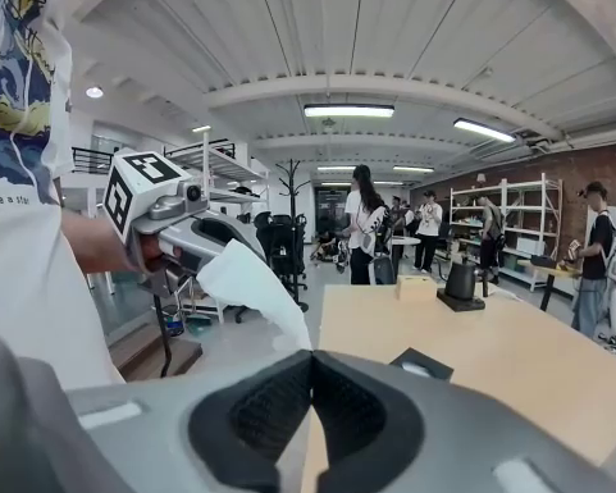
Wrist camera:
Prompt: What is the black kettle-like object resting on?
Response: It is resting on the wooden table.

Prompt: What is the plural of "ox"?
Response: The plural of "ox" is "oxen".

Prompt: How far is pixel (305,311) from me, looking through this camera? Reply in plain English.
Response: Roughly 2.24 m.

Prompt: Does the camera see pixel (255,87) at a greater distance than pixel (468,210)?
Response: no

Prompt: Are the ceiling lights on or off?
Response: The ceiling lights are on.

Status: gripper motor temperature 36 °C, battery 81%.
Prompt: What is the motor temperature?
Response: The gripper motor temperature is 36 °C.

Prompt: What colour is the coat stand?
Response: The coat stand is black.

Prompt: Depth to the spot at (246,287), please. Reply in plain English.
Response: Estimated at 0.15 m.

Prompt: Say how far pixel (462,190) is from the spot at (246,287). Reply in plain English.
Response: Close to 6.15 m.

